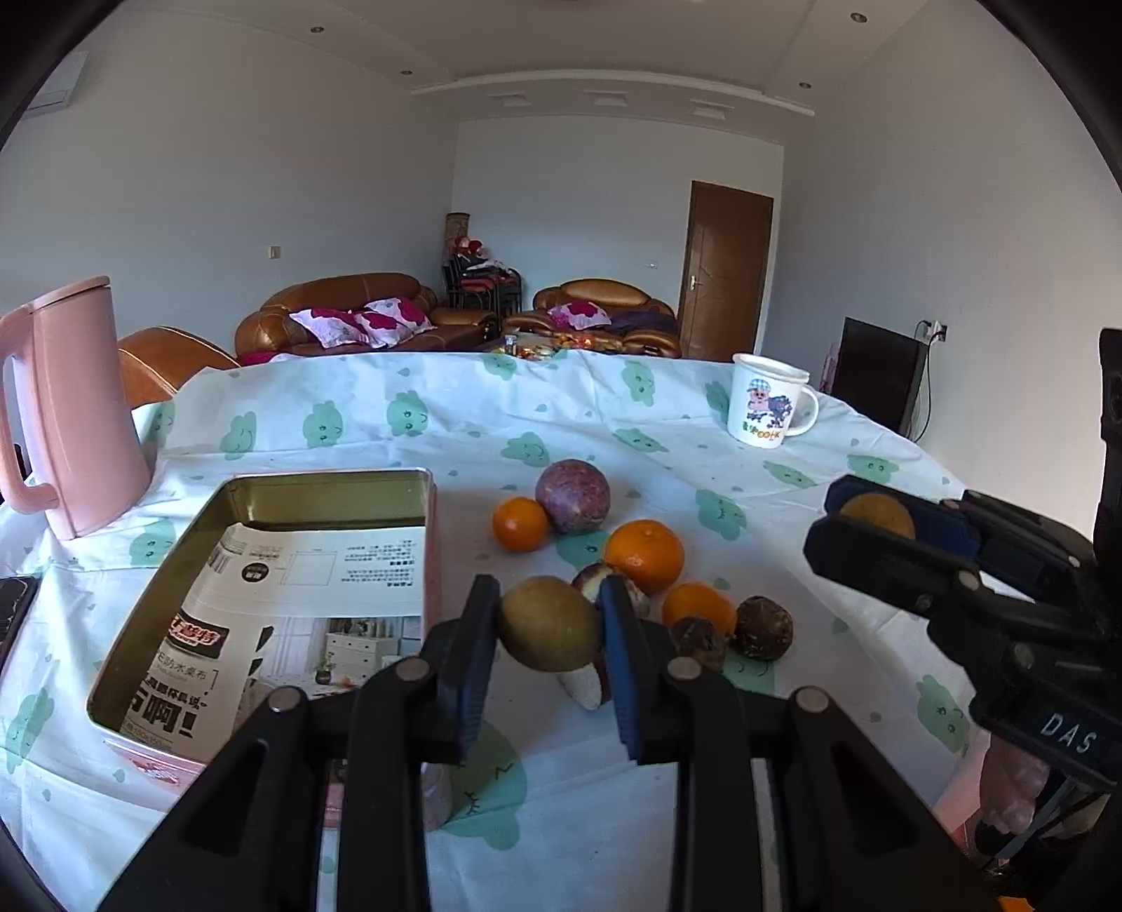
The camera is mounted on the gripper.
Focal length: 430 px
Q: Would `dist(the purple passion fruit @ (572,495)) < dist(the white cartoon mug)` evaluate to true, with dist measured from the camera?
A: Yes
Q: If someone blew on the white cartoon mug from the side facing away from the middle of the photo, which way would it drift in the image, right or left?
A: Left
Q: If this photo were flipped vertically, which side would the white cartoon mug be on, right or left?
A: Right
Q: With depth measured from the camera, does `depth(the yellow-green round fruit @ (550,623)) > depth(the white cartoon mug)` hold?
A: No
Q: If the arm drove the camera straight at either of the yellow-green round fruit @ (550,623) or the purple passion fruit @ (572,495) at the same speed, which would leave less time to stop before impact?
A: The yellow-green round fruit
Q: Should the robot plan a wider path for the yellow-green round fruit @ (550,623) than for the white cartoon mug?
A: No
